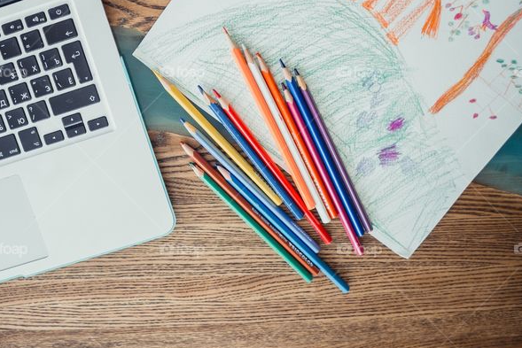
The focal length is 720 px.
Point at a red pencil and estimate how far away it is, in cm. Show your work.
Pixel: (270, 164)
Endpoints: (214, 89), (329, 242)
Span in the image = sqrt((329 - 214)^2 + (242 - 89)^2) = 191 px
True span: about 16.8 cm
Depth = focal length * true span / span in the image = 720 * 16.8 / 191 = 63.3 cm
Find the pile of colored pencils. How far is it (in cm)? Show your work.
Pixel: (264, 175)
Endpoints: (225, 28), (347, 290)
Span in the image = sqrt((347 - 225)^2 + (290 - 28)^2) = 289 px
True span: about 25.2 cm
Depth = focal length * true span / span in the image = 720 * 25.2 / 289 = 62.8 cm
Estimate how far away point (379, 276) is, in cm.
64.7
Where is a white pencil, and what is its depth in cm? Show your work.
Pixel: (286, 134)
Endpoints: (242, 45), (329, 222)
Span in the image = sqrt((329 - 242)^2 + (222 - 45)^2) = 197 px
True span: about 17.1 cm
Depth = focal length * true span / span in the image = 720 * 17.1 / 197 = 62.5 cm
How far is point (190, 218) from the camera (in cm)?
64.7
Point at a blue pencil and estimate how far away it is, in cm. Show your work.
Pixel: (323, 152)
Endpoints: (280, 60), (362, 235)
Span in the image = sqrt((362 - 280)^2 + (235 - 60)^2) = 193 px
True span: about 16.7 cm
Depth = focal length * true span / span in the image = 720 * 16.7 / 193 = 62.3 cm
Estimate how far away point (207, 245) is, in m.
0.650
